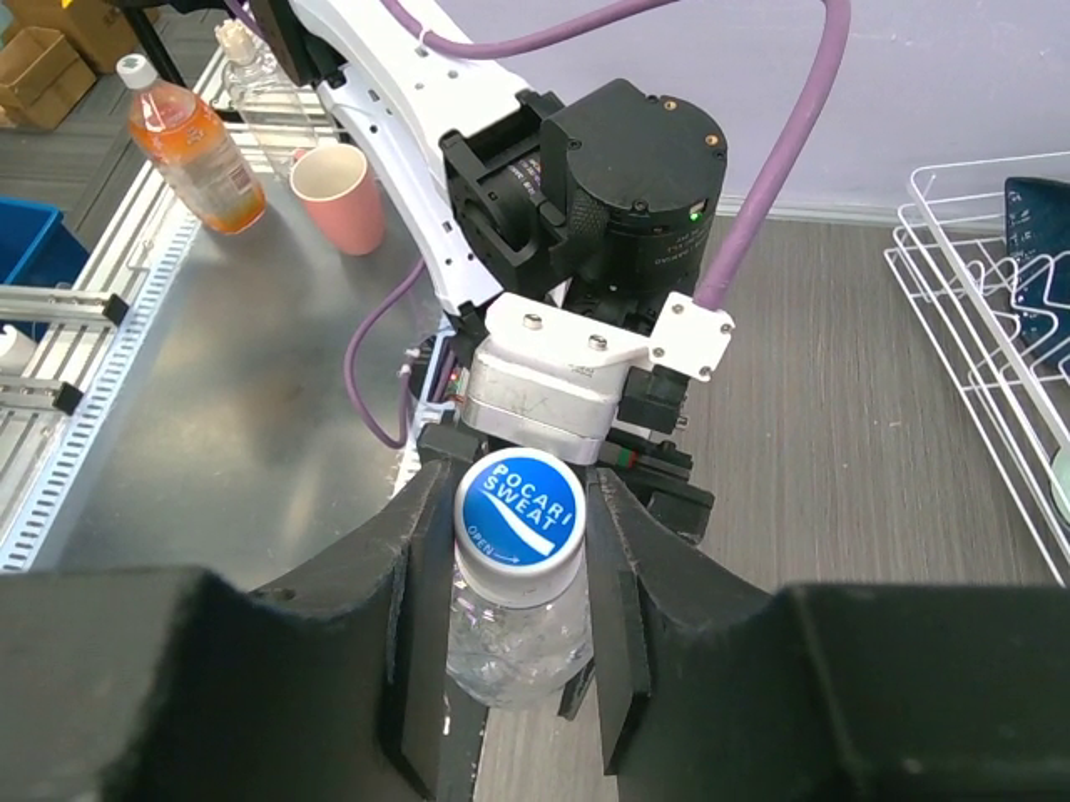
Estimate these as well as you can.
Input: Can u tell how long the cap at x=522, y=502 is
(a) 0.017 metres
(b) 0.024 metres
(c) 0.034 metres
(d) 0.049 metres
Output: c
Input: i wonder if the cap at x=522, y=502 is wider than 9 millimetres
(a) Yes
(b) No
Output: a
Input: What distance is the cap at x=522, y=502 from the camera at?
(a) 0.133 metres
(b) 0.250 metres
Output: a
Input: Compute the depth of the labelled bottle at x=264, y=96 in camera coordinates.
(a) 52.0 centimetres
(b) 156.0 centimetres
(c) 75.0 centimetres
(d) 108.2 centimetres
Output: c
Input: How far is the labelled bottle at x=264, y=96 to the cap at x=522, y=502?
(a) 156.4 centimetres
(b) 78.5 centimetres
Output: b
